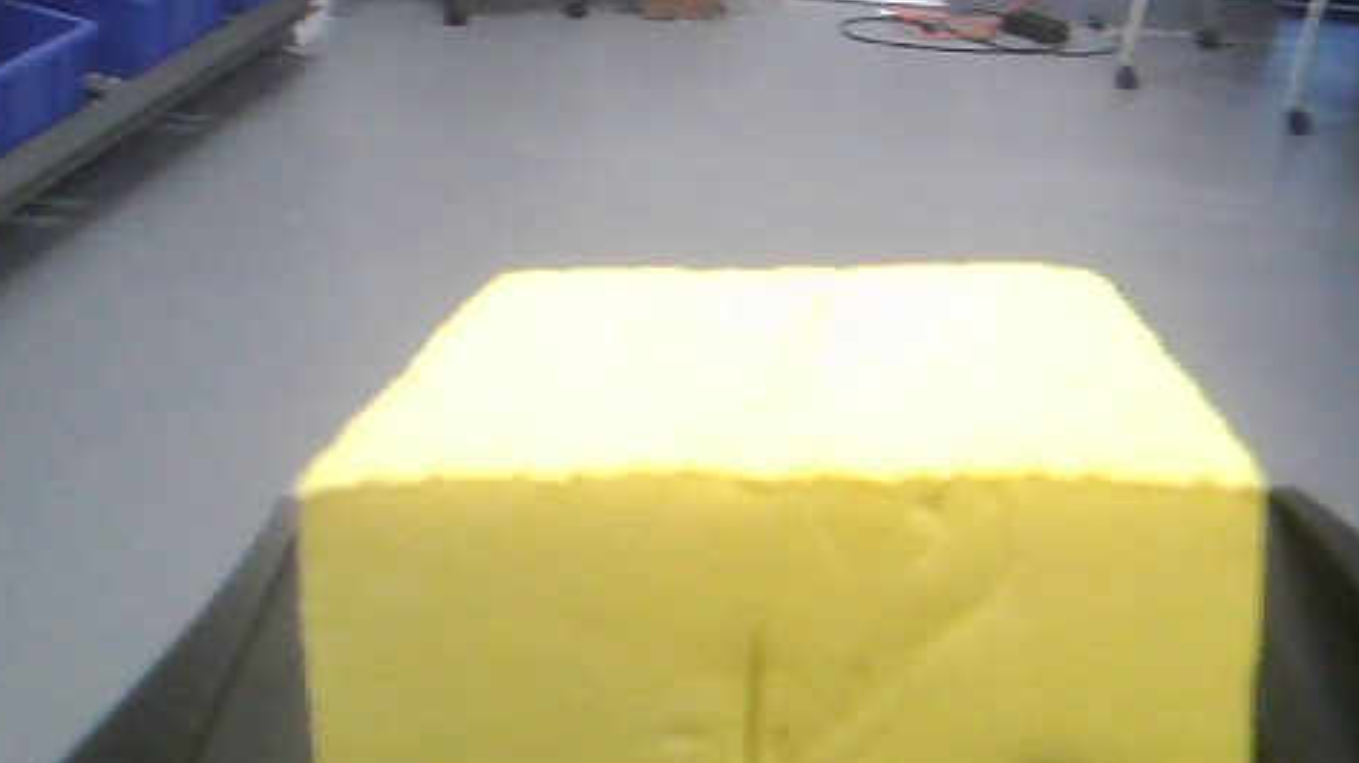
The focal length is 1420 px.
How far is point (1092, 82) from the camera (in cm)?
350.8
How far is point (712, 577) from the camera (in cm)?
7.6
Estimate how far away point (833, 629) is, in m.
0.076
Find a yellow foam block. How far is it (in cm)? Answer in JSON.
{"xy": [784, 623], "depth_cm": 7.6}
